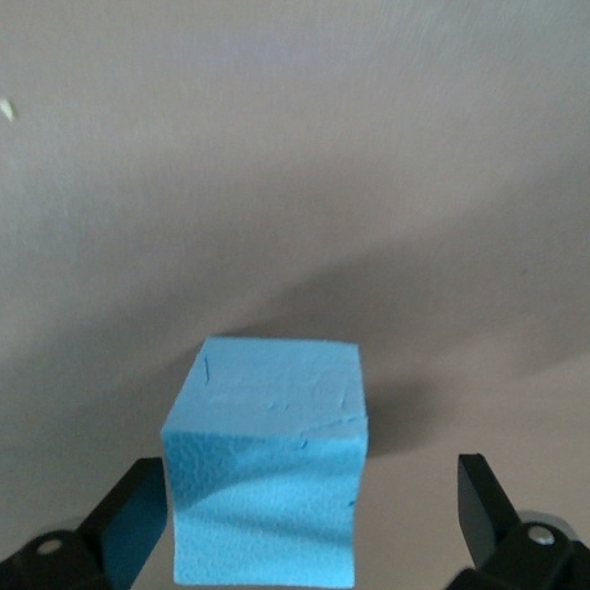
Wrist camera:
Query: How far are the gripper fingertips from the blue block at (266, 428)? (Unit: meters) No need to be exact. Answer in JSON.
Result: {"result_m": 0.04}
